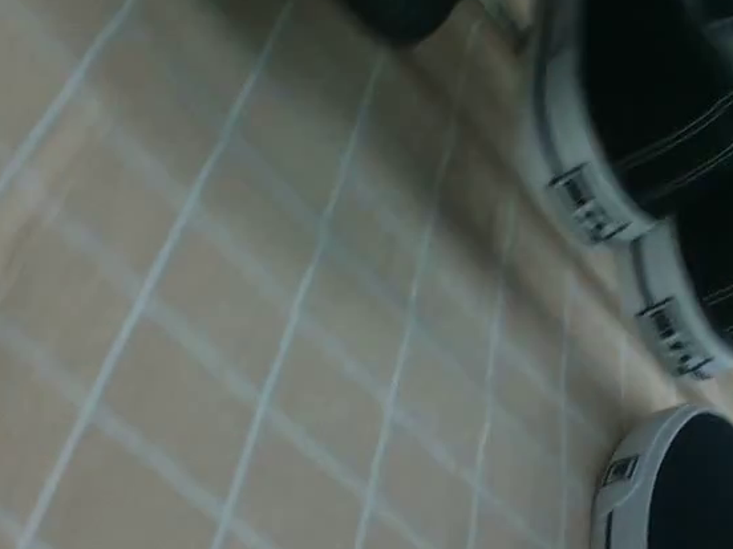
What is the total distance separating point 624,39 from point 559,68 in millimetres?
25

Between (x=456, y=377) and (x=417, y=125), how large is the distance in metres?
0.12

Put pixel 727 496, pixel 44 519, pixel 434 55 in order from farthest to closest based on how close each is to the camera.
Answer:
1. pixel 434 55
2. pixel 727 496
3. pixel 44 519

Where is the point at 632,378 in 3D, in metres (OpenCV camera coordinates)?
(0.133, 0.053, 0.595)

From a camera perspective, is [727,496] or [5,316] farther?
[727,496]

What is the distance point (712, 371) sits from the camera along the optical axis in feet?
1.44

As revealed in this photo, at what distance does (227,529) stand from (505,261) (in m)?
0.23

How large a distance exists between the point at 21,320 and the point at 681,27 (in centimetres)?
22.9

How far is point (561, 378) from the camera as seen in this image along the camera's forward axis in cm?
53.1

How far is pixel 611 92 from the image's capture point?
0.40 m

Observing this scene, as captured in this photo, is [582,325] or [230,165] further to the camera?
[582,325]

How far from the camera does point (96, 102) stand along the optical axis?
1.169ft

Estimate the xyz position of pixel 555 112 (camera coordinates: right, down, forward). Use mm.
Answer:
(64, -56, 405)

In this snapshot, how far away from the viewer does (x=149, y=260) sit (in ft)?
1.15

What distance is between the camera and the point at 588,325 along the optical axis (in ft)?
1.90

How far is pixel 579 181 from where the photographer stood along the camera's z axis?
15.68 inches

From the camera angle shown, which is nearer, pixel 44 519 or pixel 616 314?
pixel 44 519

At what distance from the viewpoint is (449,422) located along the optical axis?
0.44 m

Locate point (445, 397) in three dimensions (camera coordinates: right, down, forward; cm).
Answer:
(2.9, 4.5, 44.5)

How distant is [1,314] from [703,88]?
223mm

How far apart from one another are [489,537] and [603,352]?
177 mm

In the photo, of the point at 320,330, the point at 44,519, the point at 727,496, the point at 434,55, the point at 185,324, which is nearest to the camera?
the point at 44,519

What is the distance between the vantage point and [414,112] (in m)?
0.52
